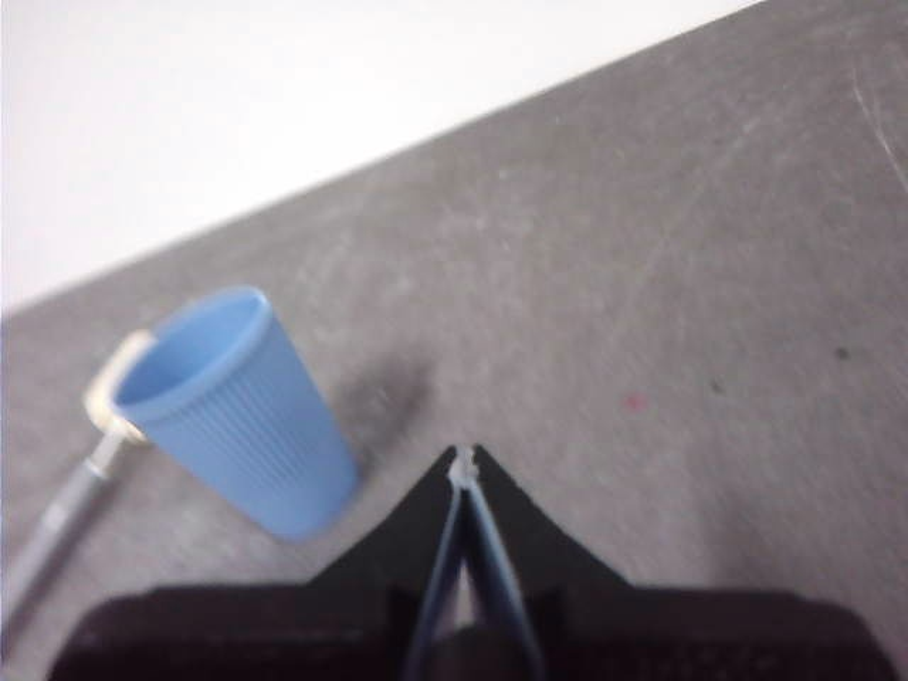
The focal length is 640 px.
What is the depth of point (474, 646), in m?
0.092
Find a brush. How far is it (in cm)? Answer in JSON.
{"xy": [64, 510], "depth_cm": 41.9}
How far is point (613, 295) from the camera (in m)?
0.376
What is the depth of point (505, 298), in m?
0.424
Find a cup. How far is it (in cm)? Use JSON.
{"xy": [243, 412], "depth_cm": 27.6}
